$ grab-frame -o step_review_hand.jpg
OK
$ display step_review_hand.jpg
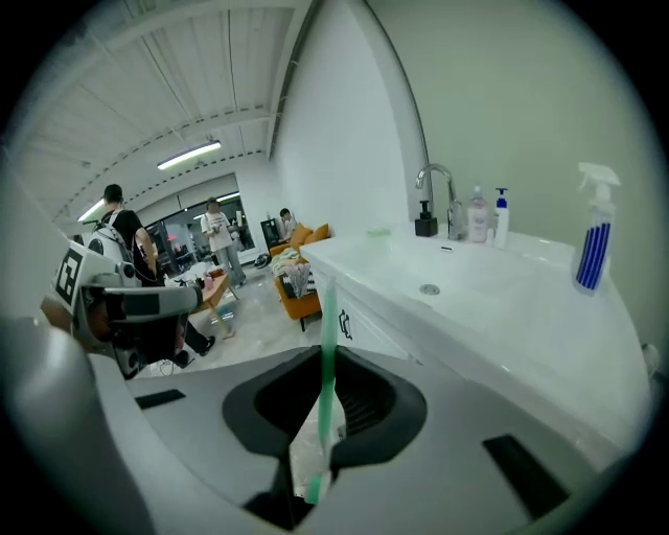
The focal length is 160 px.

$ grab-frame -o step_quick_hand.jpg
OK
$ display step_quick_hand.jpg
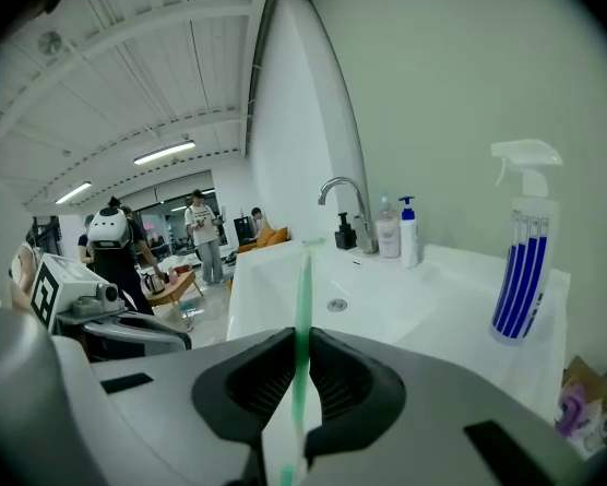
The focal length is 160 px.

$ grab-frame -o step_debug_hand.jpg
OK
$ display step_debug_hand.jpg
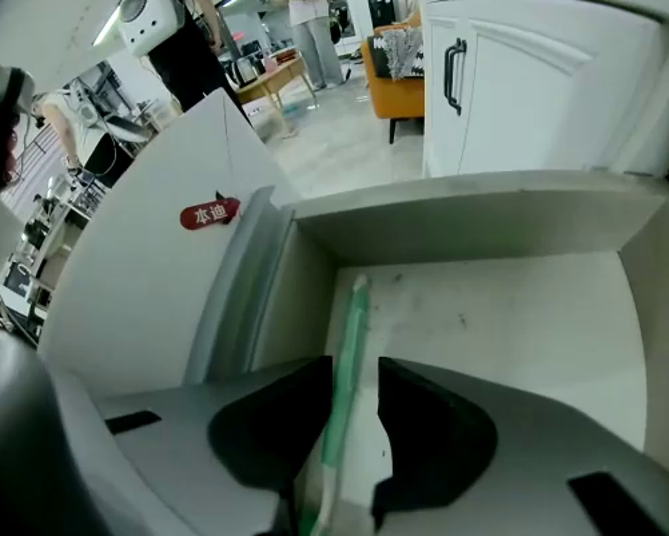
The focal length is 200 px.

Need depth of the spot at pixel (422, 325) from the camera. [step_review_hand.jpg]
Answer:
175 mm.
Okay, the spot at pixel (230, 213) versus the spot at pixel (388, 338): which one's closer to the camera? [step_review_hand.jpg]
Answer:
The spot at pixel (388, 338) is nearer the lens.
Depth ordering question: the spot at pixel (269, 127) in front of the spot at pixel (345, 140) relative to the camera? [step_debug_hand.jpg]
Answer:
No.
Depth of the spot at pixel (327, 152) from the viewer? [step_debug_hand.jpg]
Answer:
Somewhere near 1127 mm.
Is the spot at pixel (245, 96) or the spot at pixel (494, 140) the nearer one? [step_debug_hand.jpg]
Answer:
Going with the spot at pixel (494, 140).
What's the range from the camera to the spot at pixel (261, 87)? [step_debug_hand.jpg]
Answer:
1100 mm from the camera.
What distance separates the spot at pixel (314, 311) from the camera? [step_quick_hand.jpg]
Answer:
It's 512 mm away.
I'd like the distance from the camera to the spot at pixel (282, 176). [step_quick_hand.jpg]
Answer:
Looks like 1523 mm.
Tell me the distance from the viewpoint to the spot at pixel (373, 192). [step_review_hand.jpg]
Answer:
866 mm from the camera.
